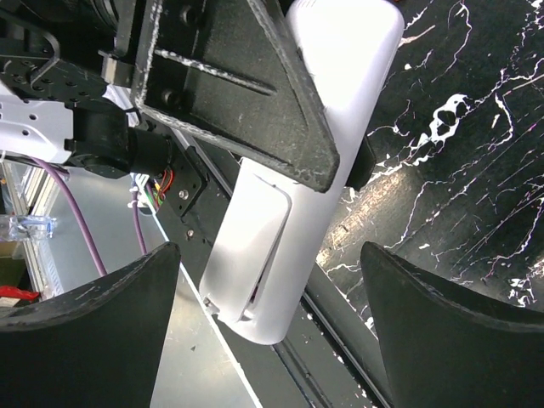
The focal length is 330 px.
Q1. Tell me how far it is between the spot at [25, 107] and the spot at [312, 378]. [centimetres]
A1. 40.2 centimetres

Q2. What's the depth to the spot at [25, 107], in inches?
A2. 13.1 inches

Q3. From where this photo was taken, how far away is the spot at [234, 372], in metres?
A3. 0.401 metres

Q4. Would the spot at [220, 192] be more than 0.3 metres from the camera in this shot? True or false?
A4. true

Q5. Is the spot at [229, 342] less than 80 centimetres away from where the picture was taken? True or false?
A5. true

